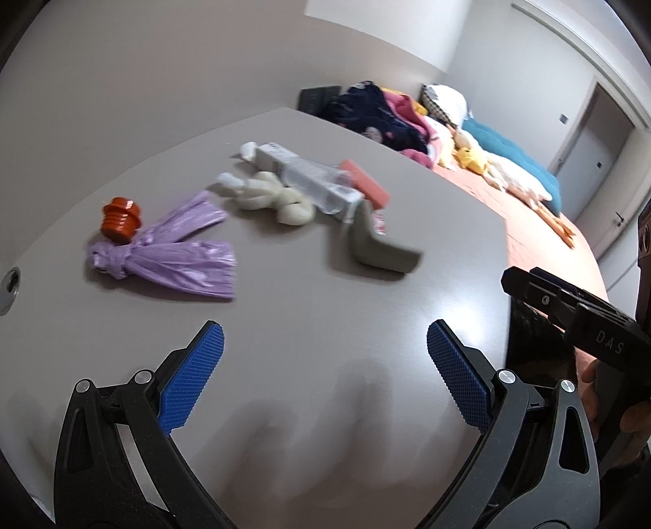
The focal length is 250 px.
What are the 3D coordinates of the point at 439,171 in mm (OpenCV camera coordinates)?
(532, -413, 1054)

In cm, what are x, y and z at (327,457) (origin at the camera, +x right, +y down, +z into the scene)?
(0.0, 12.3, 12.0)

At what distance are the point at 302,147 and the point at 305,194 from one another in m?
0.15

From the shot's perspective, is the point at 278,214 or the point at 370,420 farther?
the point at 278,214

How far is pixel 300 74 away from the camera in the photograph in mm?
422

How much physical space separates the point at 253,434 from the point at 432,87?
1.98m

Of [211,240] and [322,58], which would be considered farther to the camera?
[322,58]

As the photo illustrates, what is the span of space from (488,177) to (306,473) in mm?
1555

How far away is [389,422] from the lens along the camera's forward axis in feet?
0.46

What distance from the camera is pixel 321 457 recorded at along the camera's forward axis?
119mm

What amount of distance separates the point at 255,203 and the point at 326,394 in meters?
0.17

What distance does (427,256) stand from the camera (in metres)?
0.25

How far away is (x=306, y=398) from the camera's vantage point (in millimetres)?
144

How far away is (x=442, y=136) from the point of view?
1.21 metres

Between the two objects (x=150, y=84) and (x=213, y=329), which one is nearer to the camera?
(x=213, y=329)

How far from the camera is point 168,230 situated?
18.1 centimetres

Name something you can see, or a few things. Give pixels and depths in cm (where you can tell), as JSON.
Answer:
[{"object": "bent grey carton", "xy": [379, 248], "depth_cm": 20.6}, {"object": "knotted purple plastic bag", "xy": [171, 256], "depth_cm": 16.7}, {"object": "clear plastic package", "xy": [313, 179]}, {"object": "door", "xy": [586, 155]}, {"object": "grey table", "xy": [309, 309], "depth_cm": 18.5}, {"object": "orange cap", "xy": [121, 220], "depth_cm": 16.0}]

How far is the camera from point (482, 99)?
1854mm
